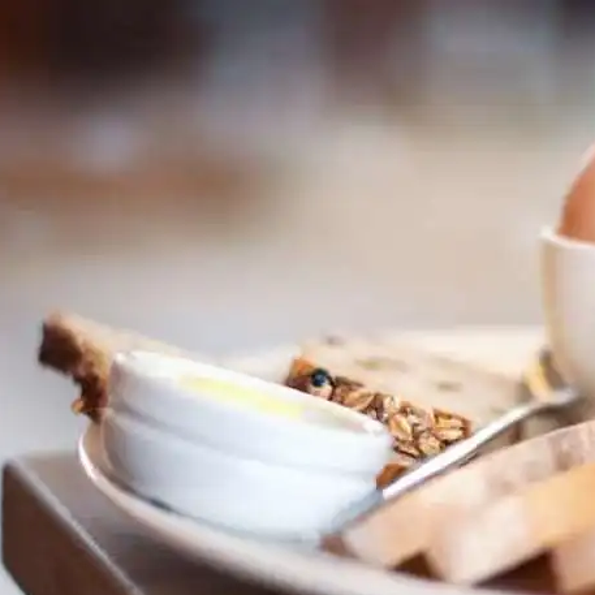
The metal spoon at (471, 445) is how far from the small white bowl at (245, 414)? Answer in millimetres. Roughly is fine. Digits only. 99
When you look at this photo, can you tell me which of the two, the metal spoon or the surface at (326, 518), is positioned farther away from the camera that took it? metal spoon
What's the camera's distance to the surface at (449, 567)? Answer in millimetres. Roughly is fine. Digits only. 447
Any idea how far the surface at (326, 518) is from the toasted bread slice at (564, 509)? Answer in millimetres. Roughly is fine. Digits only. 52
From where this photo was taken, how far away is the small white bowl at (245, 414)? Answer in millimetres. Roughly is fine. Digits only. 465
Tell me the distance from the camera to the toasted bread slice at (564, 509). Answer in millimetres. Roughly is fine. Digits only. 460
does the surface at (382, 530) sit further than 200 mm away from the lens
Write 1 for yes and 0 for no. 1
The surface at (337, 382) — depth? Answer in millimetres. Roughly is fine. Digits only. 580
